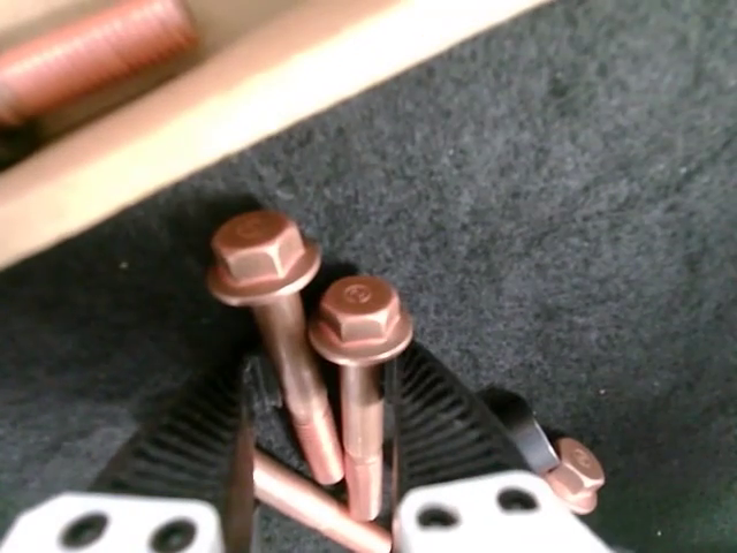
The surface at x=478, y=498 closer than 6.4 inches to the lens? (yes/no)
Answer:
Yes.
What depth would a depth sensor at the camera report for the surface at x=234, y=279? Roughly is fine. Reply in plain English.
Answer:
Seen from the camera, the surface at x=234, y=279 lies at a depth of 3 inches.
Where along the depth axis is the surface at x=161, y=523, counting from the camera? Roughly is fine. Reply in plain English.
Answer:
The z-distance from the camera to the surface at x=161, y=523 is 3 inches.
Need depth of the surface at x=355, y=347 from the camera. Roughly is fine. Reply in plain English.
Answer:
The camera sees the surface at x=355, y=347 at a depth of 4 inches.
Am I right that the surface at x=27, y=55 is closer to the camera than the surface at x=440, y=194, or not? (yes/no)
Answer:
Yes.
